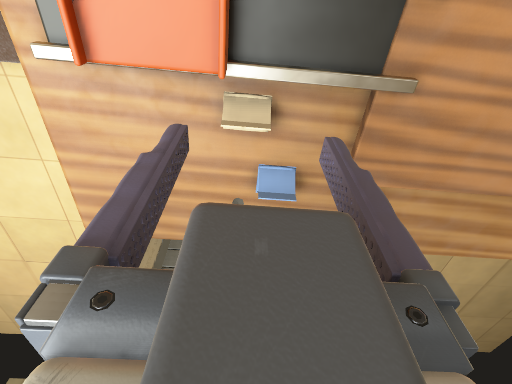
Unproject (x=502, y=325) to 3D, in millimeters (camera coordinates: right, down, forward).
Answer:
(1879, 1017, 2073)

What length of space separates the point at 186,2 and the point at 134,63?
0.081 metres

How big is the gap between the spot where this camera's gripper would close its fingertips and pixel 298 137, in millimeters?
218

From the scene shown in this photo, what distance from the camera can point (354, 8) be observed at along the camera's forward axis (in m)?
0.275

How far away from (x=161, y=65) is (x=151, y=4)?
0.173ft

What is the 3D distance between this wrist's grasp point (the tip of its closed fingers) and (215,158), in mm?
232

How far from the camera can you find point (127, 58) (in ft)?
0.923

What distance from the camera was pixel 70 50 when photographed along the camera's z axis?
0.932ft

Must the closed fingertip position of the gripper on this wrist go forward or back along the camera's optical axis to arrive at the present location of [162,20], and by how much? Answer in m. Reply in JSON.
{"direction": "forward", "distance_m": 0.096}

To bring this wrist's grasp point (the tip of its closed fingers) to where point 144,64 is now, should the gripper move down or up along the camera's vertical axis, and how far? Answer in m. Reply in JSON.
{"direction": "up", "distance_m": 0.104}

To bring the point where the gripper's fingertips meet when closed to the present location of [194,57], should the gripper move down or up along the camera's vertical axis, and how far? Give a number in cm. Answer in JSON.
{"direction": "up", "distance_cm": 10.9}

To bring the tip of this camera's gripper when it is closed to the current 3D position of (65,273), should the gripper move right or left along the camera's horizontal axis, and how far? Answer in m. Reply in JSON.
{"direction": "left", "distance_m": 0.048}

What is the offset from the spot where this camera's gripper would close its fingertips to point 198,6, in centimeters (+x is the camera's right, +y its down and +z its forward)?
(-5.4, -14.4, 8.9)

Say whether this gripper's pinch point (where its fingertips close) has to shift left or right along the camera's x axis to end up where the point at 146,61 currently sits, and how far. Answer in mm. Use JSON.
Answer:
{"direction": "left", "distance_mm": 114}

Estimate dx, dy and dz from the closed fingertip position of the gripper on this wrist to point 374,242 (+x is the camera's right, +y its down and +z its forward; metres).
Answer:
(0.041, 0.047, -0.071)

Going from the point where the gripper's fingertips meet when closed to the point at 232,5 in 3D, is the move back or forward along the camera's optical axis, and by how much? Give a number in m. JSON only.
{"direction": "forward", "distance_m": 0.107}

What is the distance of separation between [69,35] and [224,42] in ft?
0.475

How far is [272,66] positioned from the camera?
0.968ft

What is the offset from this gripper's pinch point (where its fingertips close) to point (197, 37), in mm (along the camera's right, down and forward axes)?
(-58, -124, 104)

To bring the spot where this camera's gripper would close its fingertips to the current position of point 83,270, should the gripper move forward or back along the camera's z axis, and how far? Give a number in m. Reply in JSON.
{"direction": "back", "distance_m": 0.096}
